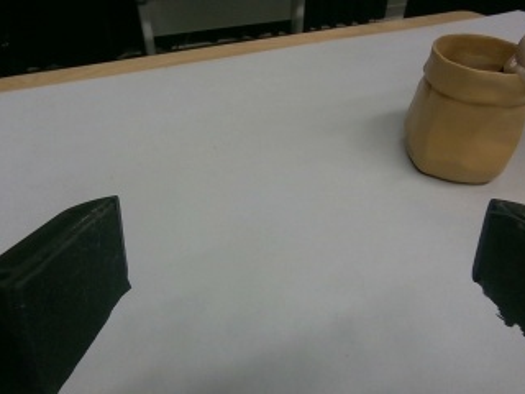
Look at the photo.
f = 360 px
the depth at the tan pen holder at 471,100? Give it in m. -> The tan pen holder at 471,100 sits about 0.218 m away.
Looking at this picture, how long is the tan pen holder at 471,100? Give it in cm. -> close to 11.0 cm
